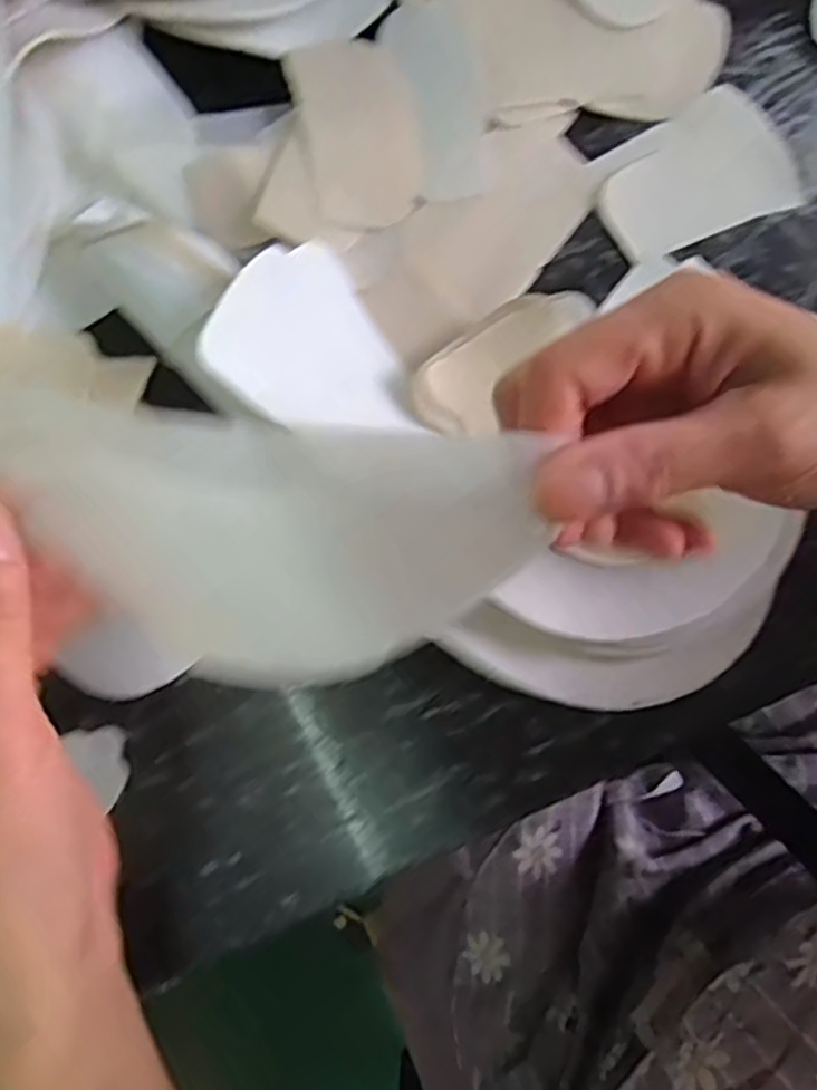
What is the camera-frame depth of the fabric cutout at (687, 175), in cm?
37.2
